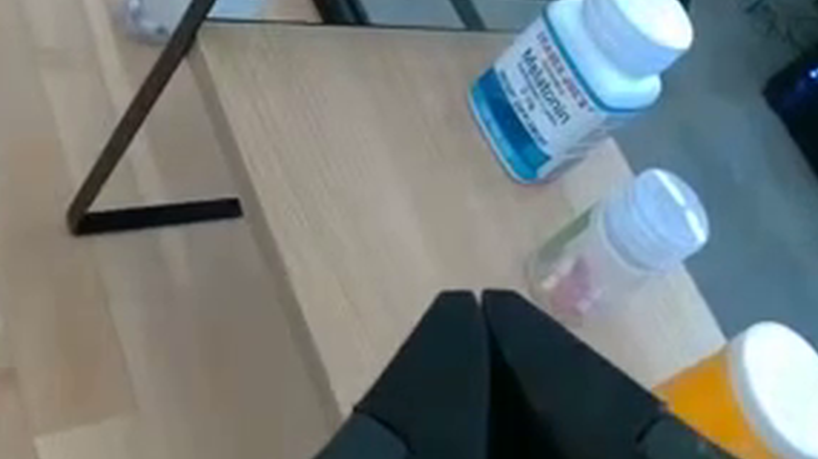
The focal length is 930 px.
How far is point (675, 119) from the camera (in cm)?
255.0
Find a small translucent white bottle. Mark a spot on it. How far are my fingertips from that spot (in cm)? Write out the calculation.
Where the fingertips would meet: pixel (466, 347), depth ≈ 10.9 cm
Small translucent white bottle: pixel (635, 236), depth ≈ 31.3 cm
Ahead = object depth - fingertip depth = 31.3 - 10.9 = 20.4 cm
Right of the fingertips ≈ 7.7 cm
Down from the fingertips ≈ -0.2 cm
Total distance = sqrt(ahead^2 + right^2 + down^2) = sqrt(20.4^2 + 7.7^2 + (-0.2)^2) = 21.8 cm
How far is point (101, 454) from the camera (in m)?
0.383
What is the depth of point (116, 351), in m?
0.411
